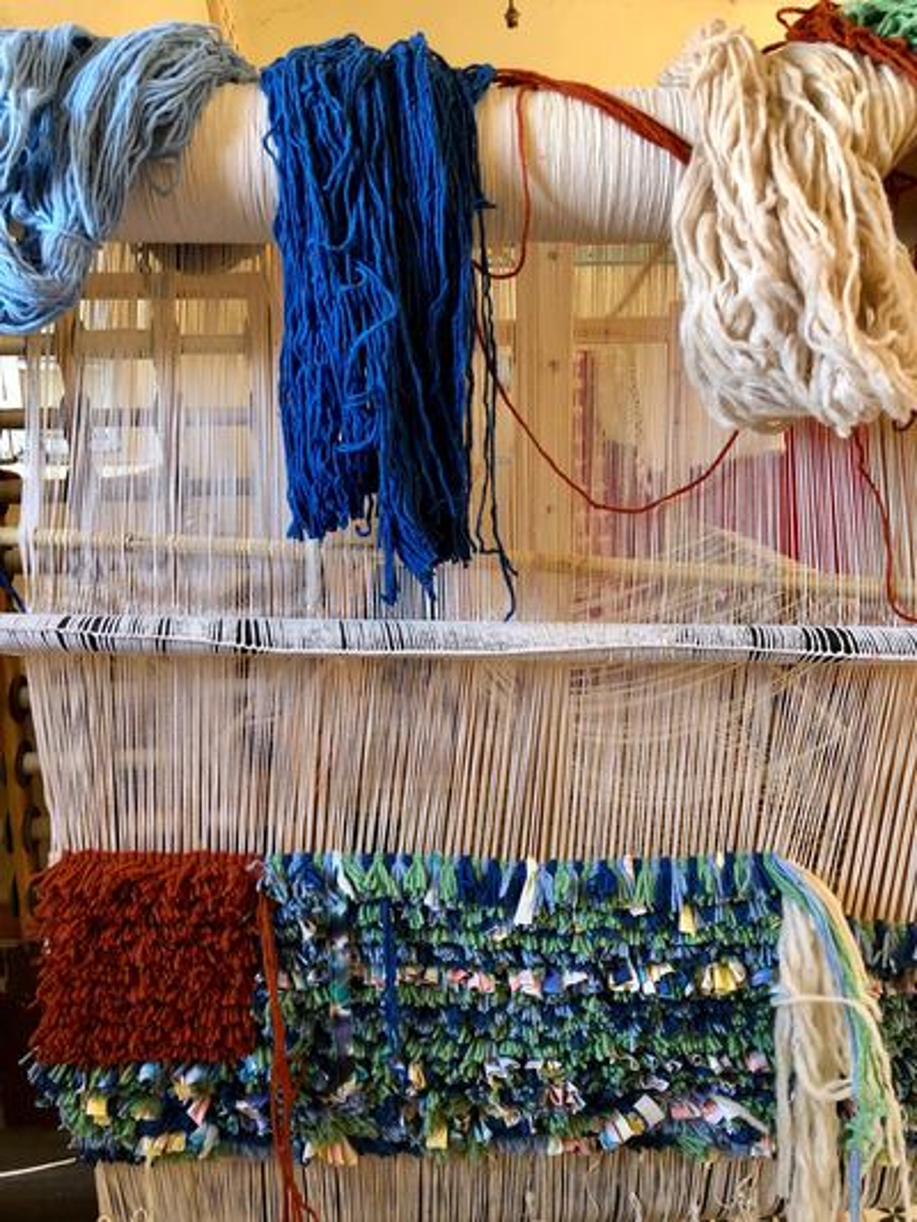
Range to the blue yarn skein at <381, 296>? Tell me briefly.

101.6 cm or so.

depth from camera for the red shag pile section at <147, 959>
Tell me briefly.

Looks like 119.3 cm.

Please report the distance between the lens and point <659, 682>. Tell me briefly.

120.5 cm or so.

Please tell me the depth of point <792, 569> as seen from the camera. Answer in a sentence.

I'd estimate 121.5 cm.

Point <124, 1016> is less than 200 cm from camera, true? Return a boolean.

True

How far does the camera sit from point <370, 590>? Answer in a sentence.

It's roughly 119.7 cm from the lens.

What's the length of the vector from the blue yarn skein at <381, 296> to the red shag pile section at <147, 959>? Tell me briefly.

Approximately 62.4 cm.

